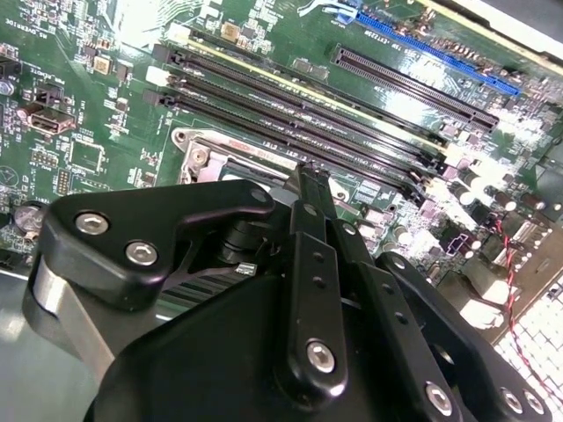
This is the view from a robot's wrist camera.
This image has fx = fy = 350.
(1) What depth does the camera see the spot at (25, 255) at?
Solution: about 217 mm
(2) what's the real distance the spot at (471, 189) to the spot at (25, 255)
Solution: about 272 mm
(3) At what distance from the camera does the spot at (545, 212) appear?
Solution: about 198 mm
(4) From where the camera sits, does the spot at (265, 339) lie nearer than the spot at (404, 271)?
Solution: yes
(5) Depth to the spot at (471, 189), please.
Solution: about 195 mm
